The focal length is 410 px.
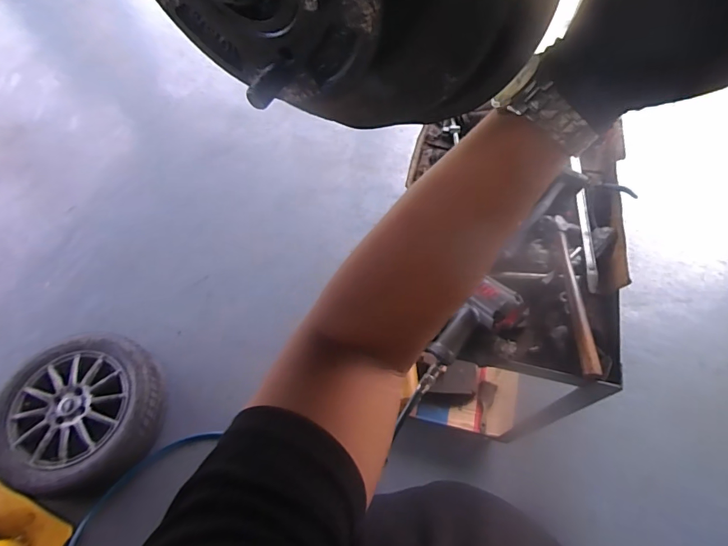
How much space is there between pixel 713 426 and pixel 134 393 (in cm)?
205.0

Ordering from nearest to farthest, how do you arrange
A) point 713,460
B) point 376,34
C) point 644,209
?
point 376,34, point 713,460, point 644,209

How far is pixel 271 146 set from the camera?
7.242 ft

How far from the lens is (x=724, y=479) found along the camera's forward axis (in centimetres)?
138.8

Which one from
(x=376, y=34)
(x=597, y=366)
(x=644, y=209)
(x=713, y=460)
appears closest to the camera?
(x=376, y=34)

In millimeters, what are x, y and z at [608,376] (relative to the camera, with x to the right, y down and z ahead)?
(422, 180, 707)

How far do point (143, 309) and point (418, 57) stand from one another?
6.204ft

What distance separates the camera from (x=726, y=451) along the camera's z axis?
1.421 meters

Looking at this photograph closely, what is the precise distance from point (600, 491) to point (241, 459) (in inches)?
64.44

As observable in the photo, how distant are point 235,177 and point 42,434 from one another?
4.254ft

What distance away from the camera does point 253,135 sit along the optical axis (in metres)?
2.307

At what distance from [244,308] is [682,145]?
6.743ft

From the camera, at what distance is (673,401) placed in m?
1.518

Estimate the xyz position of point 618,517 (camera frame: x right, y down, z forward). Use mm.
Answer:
(867, 834, 1394)

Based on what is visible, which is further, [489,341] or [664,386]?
[664,386]

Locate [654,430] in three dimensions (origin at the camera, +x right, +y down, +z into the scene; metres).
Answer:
(1.070, 0.580, 1.505)

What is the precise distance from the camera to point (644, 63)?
0.233 meters

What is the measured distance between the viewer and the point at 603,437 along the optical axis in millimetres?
1517

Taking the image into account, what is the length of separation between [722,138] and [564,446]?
58.57 inches

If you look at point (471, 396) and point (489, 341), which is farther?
point (471, 396)

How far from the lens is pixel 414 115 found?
0.795 ft

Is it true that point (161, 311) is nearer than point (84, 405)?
No

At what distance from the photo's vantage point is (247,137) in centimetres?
231.1
